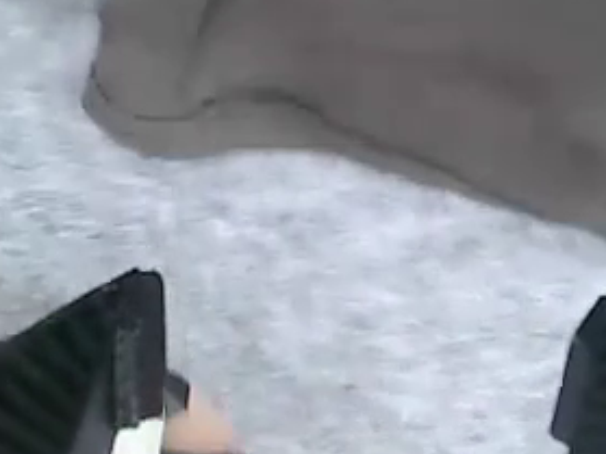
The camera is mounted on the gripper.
Prompt: Can you tell how far the surface at (211, 122) is from the camera, in cm? Format: JSON
Response: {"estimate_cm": 15.3}

Prompt: Could you work out the distance between the surface at (461, 355) and the surface at (311, 98), in cm? Format: JSON
Response: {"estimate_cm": 8.0}

Prompt: What's the distance to the surface at (311, 98) from the camera position, in cm? Format: JSON
Response: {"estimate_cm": 14.8}

Prompt: If you stretched a string from the surface at (222, 170) straight to the surface at (57, 279), how long would it be, in cm? Format: JSON
Response: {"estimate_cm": 5.1}

Prompt: What is the depth value of the surface at (200, 442), in cm? Format: JSON
Response: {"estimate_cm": 24.9}

Prompt: Which is the more faraway one, the surface at (491, 452) or the surface at (461, 355)? Format: JSON
Response: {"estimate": "surface at (491, 452)"}

Prompt: From the surface at (200, 442), how far is the surface at (211, 122), in cm? Format: JSON
Response: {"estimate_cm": 11.9}

